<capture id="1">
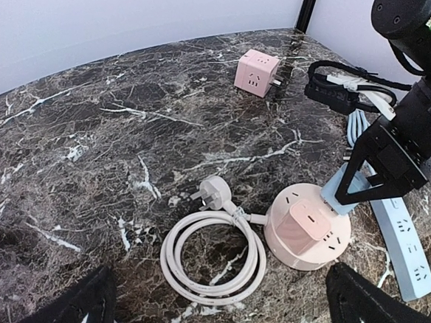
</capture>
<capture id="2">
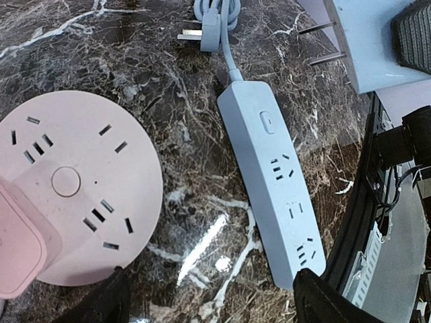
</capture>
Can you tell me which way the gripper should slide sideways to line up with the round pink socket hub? Left.
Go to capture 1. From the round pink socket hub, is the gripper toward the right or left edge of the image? Left.
